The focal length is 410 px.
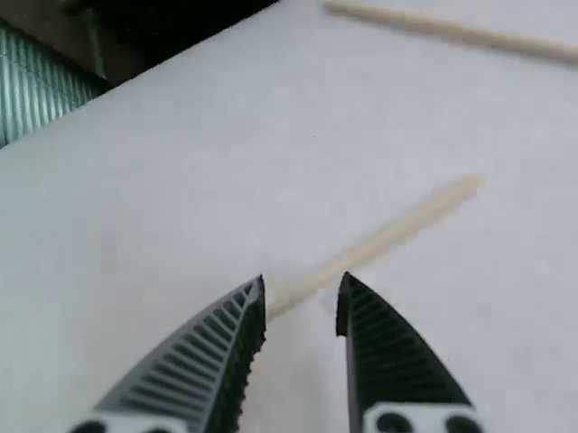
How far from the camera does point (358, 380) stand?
0.291 ft

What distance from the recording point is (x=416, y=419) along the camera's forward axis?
0.255 ft

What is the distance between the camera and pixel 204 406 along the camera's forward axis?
84mm

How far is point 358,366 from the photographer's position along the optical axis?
0.092 m

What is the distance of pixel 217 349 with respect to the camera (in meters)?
0.099

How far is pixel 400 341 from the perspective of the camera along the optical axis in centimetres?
10.0

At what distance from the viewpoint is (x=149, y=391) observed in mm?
87

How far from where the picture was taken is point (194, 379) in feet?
0.296

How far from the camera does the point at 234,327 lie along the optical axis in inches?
4.26
